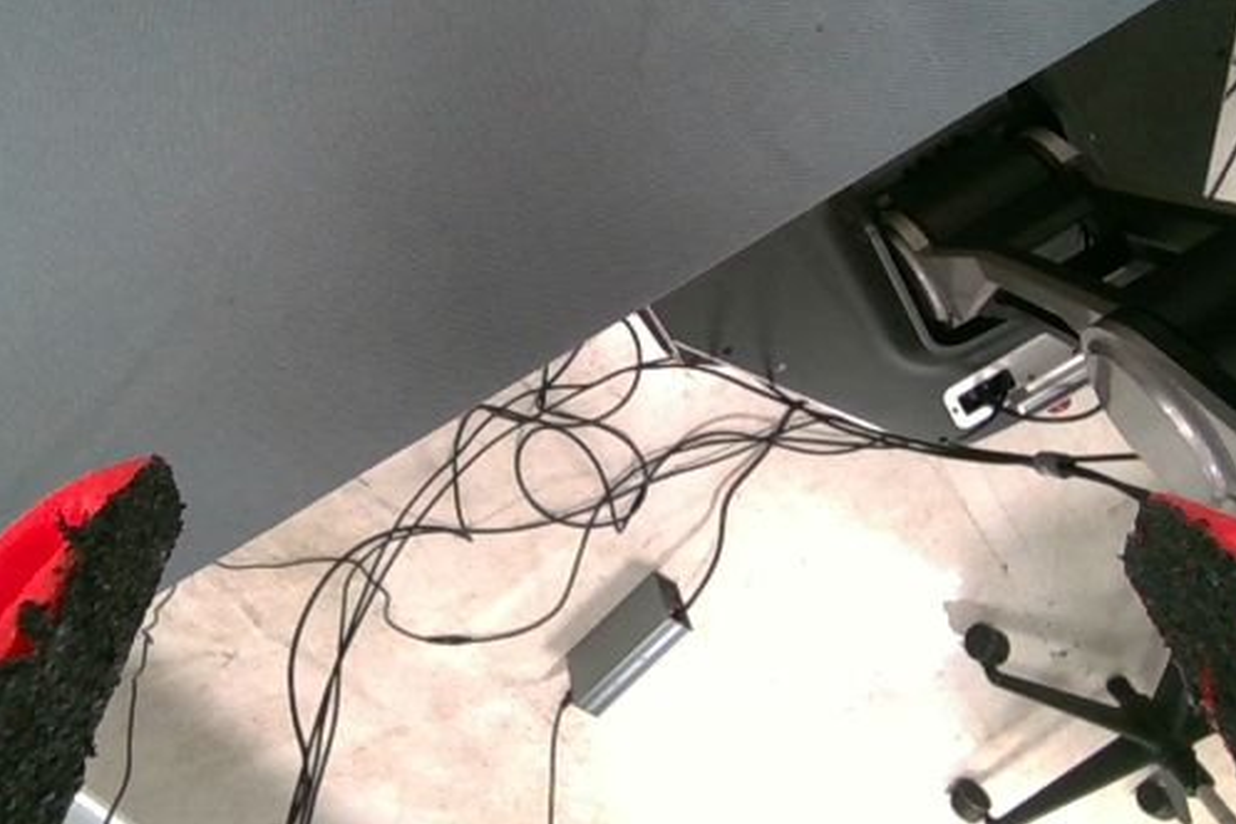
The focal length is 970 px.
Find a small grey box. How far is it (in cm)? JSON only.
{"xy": [626, 644], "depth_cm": 142.5}
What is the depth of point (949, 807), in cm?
180.3
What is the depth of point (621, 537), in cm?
142.6
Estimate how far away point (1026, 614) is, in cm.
162.8
